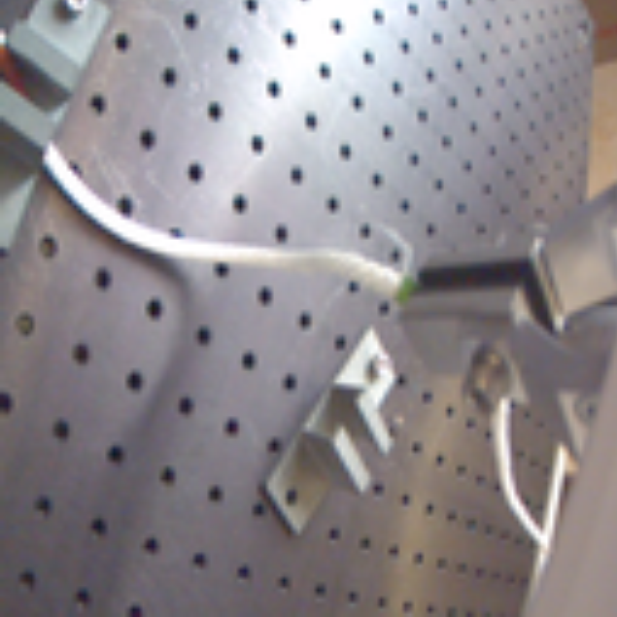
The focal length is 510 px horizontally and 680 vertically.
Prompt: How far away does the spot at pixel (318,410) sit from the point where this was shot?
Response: 25.7cm.

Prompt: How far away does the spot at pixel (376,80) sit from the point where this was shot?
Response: 28.5cm.

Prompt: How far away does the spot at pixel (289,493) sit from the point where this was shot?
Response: 25.9cm.

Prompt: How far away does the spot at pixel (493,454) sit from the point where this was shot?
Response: 35.2cm.

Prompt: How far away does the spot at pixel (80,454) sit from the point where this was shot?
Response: 19.1cm.

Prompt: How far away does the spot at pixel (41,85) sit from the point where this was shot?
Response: 16.2cm.

